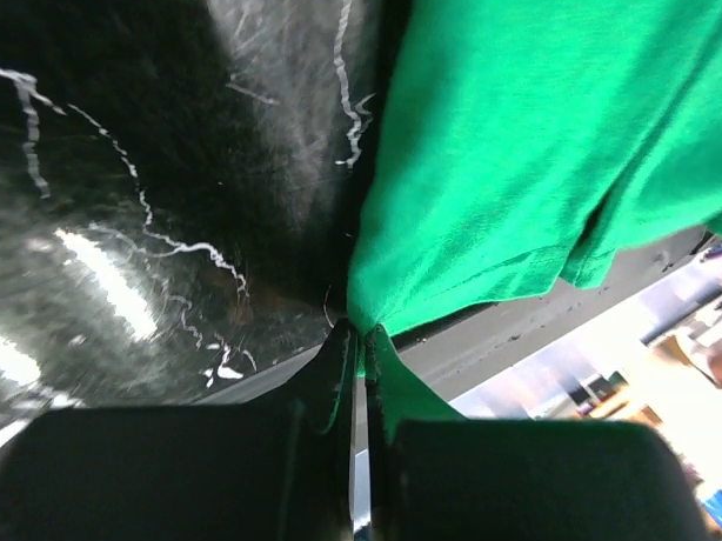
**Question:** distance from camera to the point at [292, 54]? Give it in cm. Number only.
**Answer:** 7.9

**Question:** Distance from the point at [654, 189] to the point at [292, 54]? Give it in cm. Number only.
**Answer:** 16.9

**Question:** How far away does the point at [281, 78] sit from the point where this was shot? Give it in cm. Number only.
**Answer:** 8.1

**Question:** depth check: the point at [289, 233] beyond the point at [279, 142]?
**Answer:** Yes.

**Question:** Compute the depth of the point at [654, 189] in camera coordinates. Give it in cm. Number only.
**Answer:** 18.4

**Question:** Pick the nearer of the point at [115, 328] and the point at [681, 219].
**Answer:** point at [115, 328]

